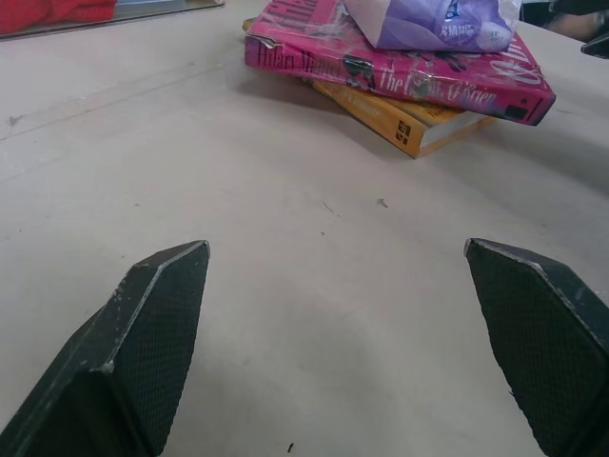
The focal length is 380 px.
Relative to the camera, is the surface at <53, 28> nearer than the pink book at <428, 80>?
no
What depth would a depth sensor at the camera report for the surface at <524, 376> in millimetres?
74 mm
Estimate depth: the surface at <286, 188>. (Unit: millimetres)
237 mm
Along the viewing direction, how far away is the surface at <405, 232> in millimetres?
222 mm
